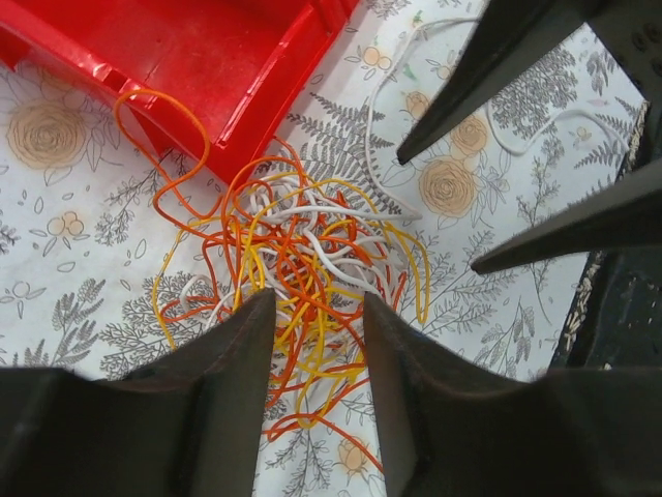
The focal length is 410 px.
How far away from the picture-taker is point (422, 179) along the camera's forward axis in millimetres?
261

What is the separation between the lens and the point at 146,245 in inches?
8.84

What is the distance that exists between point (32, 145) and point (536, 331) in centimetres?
32.2

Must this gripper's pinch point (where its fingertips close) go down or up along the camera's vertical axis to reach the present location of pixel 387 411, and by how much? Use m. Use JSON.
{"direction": "down", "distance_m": 0.019}

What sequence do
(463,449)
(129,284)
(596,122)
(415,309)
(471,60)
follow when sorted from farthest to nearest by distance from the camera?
(596,122) > (415,309) > (129,284) > (471,60) > (463,449)

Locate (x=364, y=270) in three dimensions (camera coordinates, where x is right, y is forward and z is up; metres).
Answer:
(0.025, 0.246, -0.011)

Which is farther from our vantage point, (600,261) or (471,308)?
(600,261)

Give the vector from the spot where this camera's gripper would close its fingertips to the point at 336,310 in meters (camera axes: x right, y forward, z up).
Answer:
(0.010, 0.092, -0.016)

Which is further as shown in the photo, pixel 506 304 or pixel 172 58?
pixel 506 304

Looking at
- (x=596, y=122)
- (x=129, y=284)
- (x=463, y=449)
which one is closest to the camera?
(x=463, y=449)

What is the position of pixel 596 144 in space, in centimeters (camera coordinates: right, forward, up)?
(19.8, 29.0, 7.8)

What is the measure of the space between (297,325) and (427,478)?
159 mm

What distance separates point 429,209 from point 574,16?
0.482 ft

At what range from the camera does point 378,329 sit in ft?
0.353

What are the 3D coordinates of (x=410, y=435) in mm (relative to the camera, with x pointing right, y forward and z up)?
(15, 70, -32)

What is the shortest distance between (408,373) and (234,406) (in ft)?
0.115

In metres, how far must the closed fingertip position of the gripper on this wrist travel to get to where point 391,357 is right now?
0.064

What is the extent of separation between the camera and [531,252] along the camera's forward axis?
0.132m

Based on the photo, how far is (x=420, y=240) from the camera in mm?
256

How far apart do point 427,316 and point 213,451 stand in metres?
0.203

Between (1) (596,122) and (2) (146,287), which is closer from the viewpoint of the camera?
(2) (146,287)

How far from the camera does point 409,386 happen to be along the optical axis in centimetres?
7.1

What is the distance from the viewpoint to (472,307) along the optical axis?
258 millimetres

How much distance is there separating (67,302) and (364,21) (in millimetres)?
247

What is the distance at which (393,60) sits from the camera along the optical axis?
266 mm

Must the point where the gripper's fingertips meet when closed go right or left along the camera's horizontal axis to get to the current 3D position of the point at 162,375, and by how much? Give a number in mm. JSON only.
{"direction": "left", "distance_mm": 27}

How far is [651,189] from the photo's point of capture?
10.1cm
